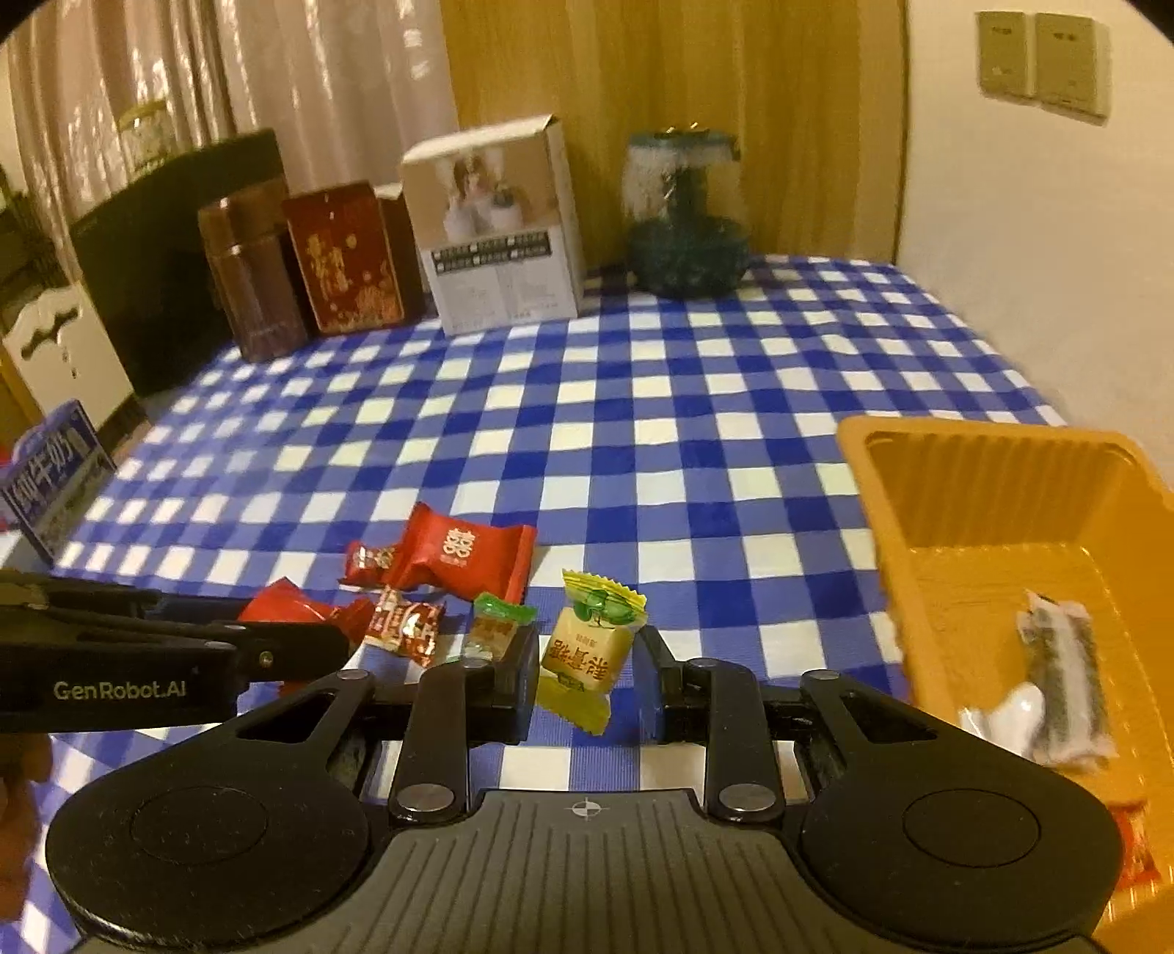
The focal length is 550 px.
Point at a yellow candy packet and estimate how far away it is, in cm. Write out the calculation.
Position in the image: (588, 647)
Opposite edges: (559, 715), (611, 580)
Size in pixels = √((611 - 559)² + (715 - 580)²) = 145 px
Actual size ≈ 3.9 cm
Distance from the camera = focal length · actual size / size in pixels = 550 · 3.9 / 145 = 14.8 cm
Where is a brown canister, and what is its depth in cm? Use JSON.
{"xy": [246, 236], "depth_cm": 44.0}
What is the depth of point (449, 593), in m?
0.268
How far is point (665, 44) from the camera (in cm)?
40.5
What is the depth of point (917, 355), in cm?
39.1
